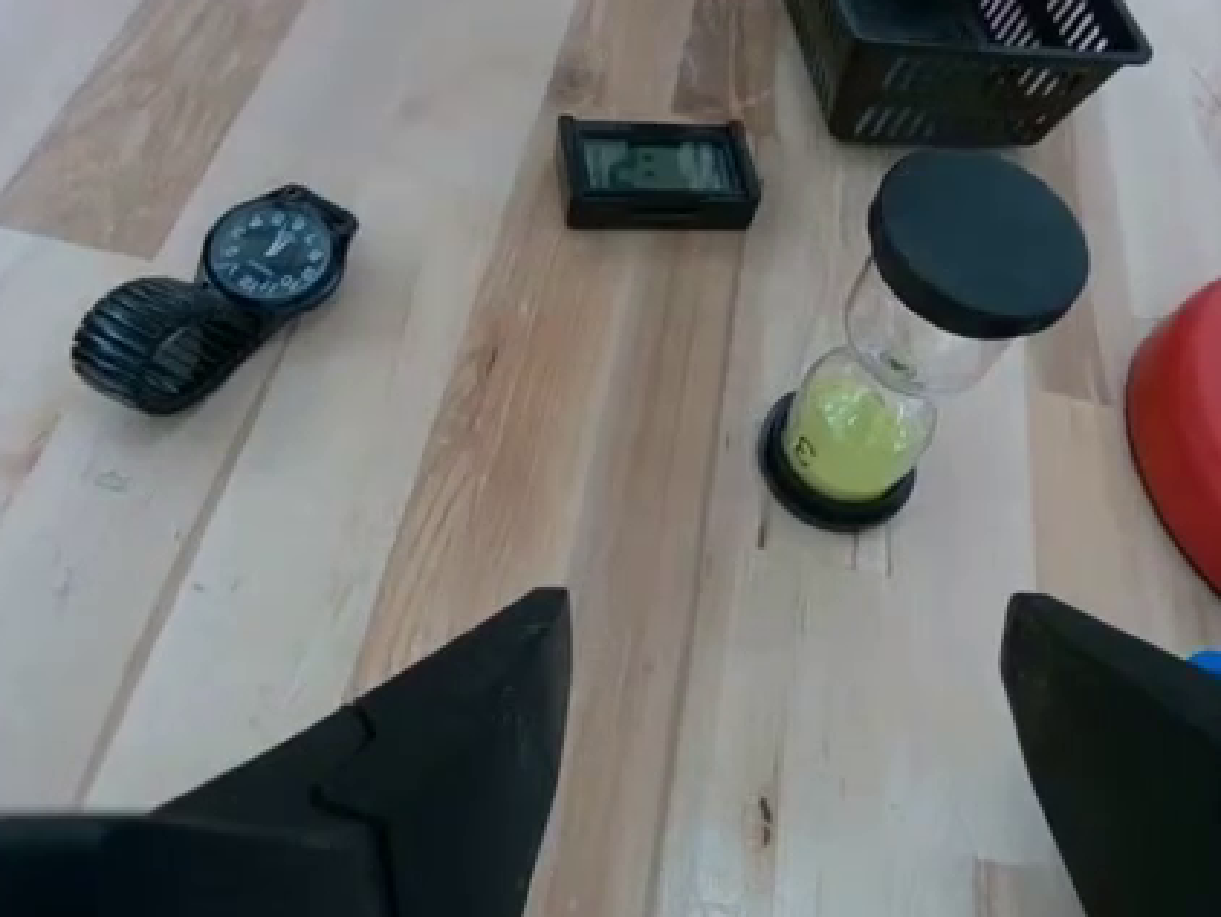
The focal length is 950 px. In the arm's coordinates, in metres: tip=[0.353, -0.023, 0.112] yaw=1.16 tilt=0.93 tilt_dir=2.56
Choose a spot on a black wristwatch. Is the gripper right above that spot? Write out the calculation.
Black wristwatch: at (224, 287)
Going straight down, the gripper lands at: (626, 834)
Gap right in the picture ≈ -0.114 m
Gap up in the picture ≈ 0.130 m
Picture right, in the arm's axes = (cos(yaw), sin(yaw)) = (cos(1.16), sin(1.16)) = (0.399, 0.917)
Picture up, in the arm's axes = (-sin(yaw), cos(yaw)) = (-0.917, 0.399)
Move = gap right × picture right + gap up × picture up = -0.114 × (0.399, 0.917) + 0.130 × (-0.917, 0.399) = (-0.165, -0.053) m
Target = tip + move = (0.353, -0.023) + (-0.165, -0.053) = (0.188, -0.076) m
Distance to move = √((-0.165)² + (-0.053)²) = 0.173 m
Lined up (within 0.02 m)? 0.173 ≥ 0.02, so no
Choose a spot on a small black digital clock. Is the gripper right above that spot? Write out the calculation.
Small black digital clock: at (655, 169)
Going straight down, the gripper lands at: (626, 834)
Gap right in the picture ≈ -0.002 m
Gap up in the picture ≈ 0.199 m
Picture right, in the arm's axes = (cos(yaw), sin(yaw)) = (cos(1.16), sin(1.16)) = (0.399, 0.917)
Picture up, in the arm's axes = (-sin(yaw), cos(yaw)) = (-0.917, 0.399)
Move = gap right × picture right + gap up × picture up = -0.002 × (0.399, 0.917) + 0.199 × (-0.917, 0.399) = (-0.183, 0.078) m
Target = tip + move = (0.353, -0.023) + (-0.183, 0.078) = (0.170, 0.055) m
Distance to move = √((-0.183)² + 0.078²) = 0.199 m
Lined up (within 0.02 m)? 0.199 ≥ 0.02, so no
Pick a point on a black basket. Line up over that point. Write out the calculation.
Black basket: at (962, 15)
Going straight down, the gripper lands at: (626, 834)
Gap right in the picture ≈ 0.129 m
Gap up in the picture ≈ 0.332 m
Picture right, in the arm's axes = (cos(yaw), sin(yaw)) = (cos(1.16), sin(1.16)) = (0.399, 0.917)
Picture up, in the arm's axes = (-sin(yaw), cos(yaw)) = (-0.917, 0.399)
Move = gap right × picture right + gap up × picture up = 0.129 × (0.399, 0.917) + 0.332 × (-0.917, 0.399) = (-0.253, 0.251) m
Target = tip + move = (0.353, -0.023) + (-0.253, 0.251) = (0.100, 0.228) m
Distance to move = √((-0.253)² + 0.251²) = 0.356 m
Lined up before the move (within 0.02 m)? 0.356 ≥ 0.02, so no
